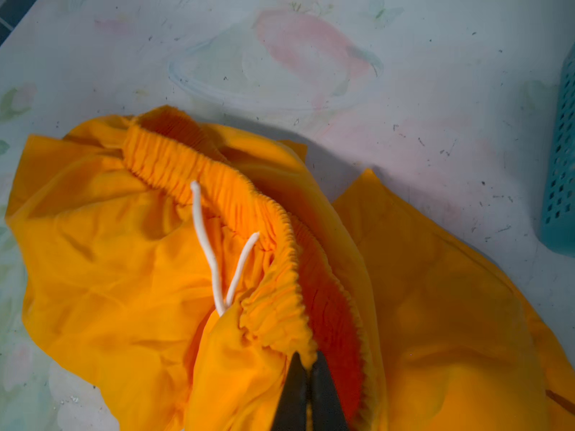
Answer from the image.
white drawstring visible? (Y/N)
Y

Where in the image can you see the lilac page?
There isn't a lilac page in this view.

What's the distance to pixel (539, 34) from the camera position? A rough figure will do.
249mm

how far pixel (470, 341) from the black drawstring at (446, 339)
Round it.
I can't spot any black drawstring.

distance from camera to pixel (398, 244)? A rough figure will do.
217mm

